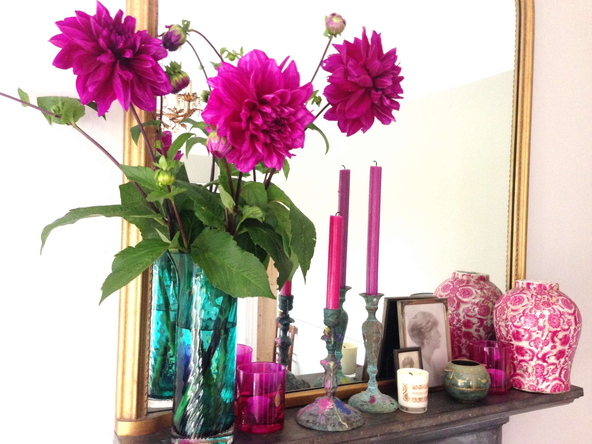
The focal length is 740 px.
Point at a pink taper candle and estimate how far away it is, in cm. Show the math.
Position in the image: (373, 231)
Edge pixels: (370, 294), (375, 166)
Apparent span = √((375 - 370)² + (294 - 166)²) = 128 px
Physical span ≈ 24.4 cm
Depth = focal length · physical span / apparent span = 740 · 24.4 / 128 = 141.1 cm
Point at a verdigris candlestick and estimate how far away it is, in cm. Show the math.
Position in the image: (372, 358)
Edge pixels: (370, 295), (374, 412)
Apparent span = √((374 - 370)² + (412 - 295)²) = 117 px
Physical span ≈ 21.7 cm
Depth = focal length · physical span / apparent span = 740 · 21.7 / 117 = 137.2 cm
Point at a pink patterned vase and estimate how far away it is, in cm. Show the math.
Position in the image: (539, 335)
Edge pixels: (529, 280), (548, 392)
Apparent span = √((548 - 529)² + (392 - 280)²) = 114 px
Physical span ≈ 22.6 cm
Depth = focal length · physical span / apparent span = 740 · 22.6 / 114 = 146.7 cm
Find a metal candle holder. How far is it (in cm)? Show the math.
Position in the image: (328, 403)
Edge pixels: (329, 430), (331, 309)
Apparent span = √((331 - 329)² + (430 - 309)²) = 121 px
Physical span ≈ 20.5 cm
Depth = focal length · physical span / apparent span = 740 · 20.5 / 121 = 125.4 cm
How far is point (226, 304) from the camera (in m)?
1.121
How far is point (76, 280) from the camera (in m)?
1.193
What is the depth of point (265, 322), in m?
1.331
